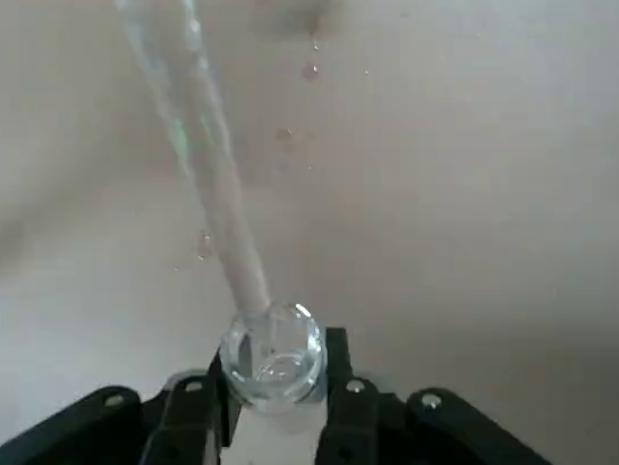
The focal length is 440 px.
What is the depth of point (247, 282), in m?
0.341
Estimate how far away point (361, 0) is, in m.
0.359
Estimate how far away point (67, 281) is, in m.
0.368
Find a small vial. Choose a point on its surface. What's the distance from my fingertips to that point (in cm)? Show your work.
Where the fingertips would meet: at (288, 350), depth: about 15.6 cm
Small vial: at (272, 352), depth: about 13.2 cm
Ahead = object depth - fingertip depth = 13.2 - 15.6 = -2.4 cm
Right of the fingertips: about -0.3 cm
Down from the fingertips: about -0.7 cm
Total distance = sqrt(ahead^2 + right^2 + down^2) = sqrt((-2.4)^2 + (-0.3)^2 + (-0.7)^2) = 2.5 cm
